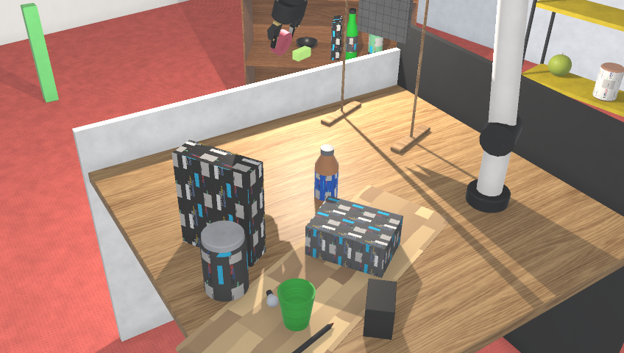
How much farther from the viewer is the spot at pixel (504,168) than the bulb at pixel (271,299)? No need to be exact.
0.2 m
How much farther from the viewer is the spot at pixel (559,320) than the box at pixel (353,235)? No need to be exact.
0.5 m
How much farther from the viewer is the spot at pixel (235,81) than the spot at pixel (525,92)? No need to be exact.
1.8 m
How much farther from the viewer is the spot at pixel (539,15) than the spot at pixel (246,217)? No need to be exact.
2.3 m
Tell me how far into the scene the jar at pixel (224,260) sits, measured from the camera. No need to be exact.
1.1 m
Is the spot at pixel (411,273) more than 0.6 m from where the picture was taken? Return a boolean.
True
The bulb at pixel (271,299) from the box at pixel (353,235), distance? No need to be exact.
0.2 m
